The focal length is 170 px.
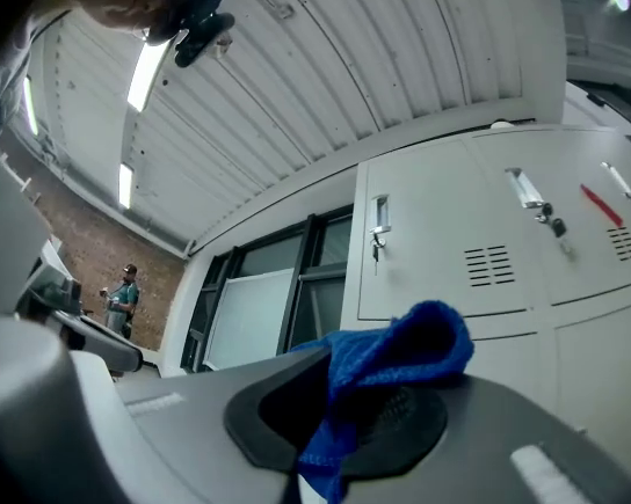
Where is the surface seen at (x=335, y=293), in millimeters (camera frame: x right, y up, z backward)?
(152, -319, -1303)

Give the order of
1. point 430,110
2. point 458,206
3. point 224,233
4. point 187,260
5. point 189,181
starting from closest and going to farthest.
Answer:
point 458,206 → point 430,110 → point 189,181 → point 224,233 → point 187,260

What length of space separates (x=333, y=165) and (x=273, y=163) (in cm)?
67.4

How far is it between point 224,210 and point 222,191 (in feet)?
1.374

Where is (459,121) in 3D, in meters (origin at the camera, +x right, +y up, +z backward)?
(0.976, 0.962, -0.826)

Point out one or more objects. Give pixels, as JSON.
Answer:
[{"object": "brick wall", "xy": [70, 242]}, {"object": "white ribbed ceiling", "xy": [314, 86]}]

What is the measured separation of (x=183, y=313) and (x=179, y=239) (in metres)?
1.894

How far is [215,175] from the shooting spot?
1976 millimetres

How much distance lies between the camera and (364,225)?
35.0cm

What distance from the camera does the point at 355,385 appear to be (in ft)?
0.228

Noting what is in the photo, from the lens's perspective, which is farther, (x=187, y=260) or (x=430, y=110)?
(x=187, y=260)

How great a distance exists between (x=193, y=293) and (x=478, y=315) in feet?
12.538

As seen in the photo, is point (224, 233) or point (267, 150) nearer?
point (267, 150)

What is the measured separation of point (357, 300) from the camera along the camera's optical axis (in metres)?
0.276

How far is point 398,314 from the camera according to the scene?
0.738ft

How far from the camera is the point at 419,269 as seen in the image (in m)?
0.238

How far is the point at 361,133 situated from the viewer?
4.258 feet

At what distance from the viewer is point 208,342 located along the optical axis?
2.171 metres
